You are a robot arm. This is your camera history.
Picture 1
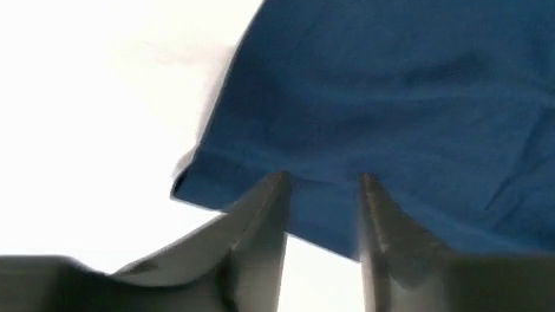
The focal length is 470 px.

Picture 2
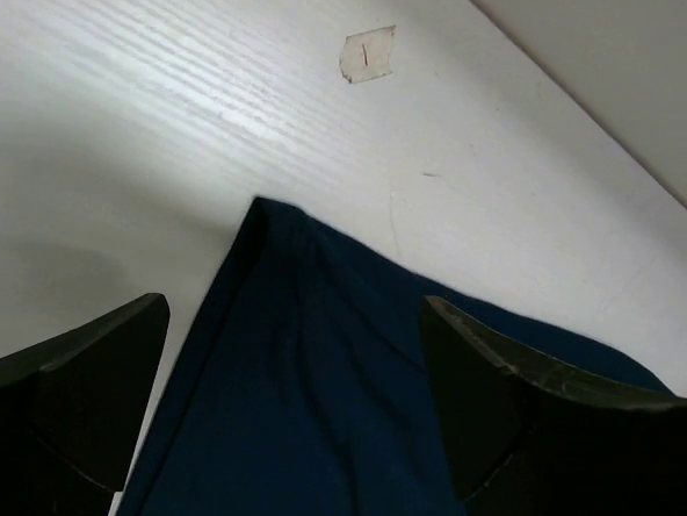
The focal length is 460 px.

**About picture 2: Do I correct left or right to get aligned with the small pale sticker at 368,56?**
right

